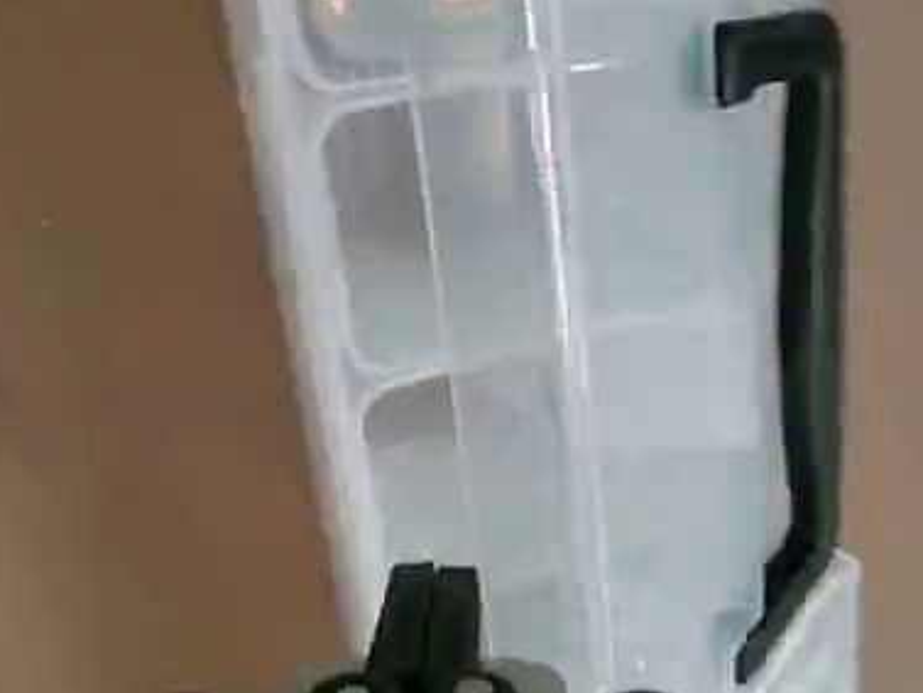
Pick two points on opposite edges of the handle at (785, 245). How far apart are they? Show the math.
Physical size: about 17.8 cm
Opposite edges: (777, 16), (798, 608)
Size in pixels = sqrt((798 - 777)^2 + (608 - 16)^2) = 592 px
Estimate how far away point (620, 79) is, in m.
0.279
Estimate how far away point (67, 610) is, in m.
0.276
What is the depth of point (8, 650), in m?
0.273
